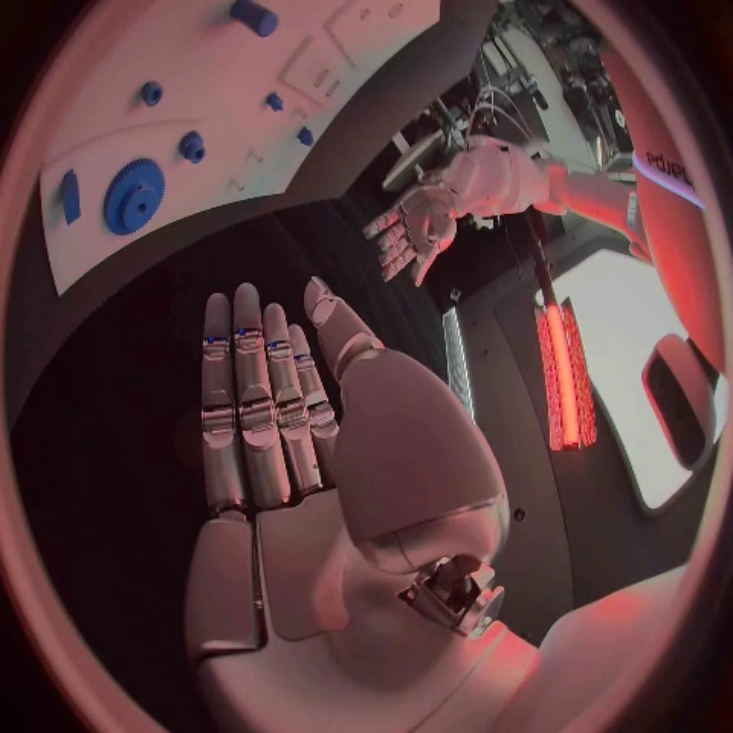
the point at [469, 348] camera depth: 2.10 metres
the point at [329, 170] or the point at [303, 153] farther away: the point at [329, 170]
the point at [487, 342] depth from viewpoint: 1.97 metres
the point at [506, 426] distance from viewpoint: 1.31 metres
